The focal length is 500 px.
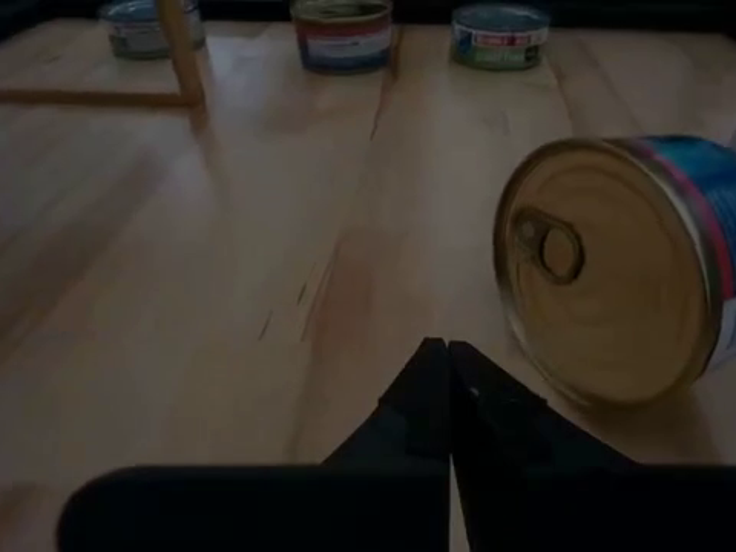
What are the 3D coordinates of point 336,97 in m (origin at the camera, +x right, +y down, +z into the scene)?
(-0.023, -0.135, 0.381)

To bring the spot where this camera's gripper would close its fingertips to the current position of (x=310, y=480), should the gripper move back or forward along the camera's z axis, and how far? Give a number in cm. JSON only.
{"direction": "back", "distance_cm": 7.3}

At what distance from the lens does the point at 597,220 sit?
0.443ft

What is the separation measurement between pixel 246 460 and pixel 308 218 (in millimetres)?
133

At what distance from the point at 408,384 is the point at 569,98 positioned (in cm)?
35.3

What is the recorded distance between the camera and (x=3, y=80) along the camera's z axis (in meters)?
0.428

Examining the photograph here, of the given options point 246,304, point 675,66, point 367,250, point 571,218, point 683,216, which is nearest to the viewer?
point 683,216

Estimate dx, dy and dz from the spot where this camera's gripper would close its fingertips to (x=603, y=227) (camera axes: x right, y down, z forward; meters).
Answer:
(0.047, -0.034, 0.026)

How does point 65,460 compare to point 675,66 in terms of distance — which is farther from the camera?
point 675,66

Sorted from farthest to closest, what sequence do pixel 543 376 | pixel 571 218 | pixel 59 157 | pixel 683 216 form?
pixel 59 157 > pixel 543 376 > pixel 571 218 > pixel 683 216

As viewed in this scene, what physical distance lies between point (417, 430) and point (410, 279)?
0.504ft

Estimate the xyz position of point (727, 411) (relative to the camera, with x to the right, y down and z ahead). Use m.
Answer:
(0.123, 0.046, 0.158)

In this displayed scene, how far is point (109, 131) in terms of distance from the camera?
34.7 centimetres

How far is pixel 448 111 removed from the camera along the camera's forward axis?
355mm

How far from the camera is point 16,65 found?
0.457m

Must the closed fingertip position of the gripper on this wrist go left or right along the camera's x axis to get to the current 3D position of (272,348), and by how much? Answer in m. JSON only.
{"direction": "left", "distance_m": 0.055}

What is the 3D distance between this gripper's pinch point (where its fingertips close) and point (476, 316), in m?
0.094

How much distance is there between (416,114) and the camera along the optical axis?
1.154ft

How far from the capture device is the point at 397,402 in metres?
0.075

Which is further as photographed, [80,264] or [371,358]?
[80,264]

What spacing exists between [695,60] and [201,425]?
1.626ft

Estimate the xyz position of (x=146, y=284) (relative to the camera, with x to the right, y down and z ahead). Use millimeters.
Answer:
(-96, 4, 224)

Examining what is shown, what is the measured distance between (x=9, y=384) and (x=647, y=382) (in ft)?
0.699

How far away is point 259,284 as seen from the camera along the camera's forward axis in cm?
22.0

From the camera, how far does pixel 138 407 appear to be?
17.5cm

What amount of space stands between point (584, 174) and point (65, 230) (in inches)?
9.67

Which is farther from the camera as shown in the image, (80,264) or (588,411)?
(80,264)
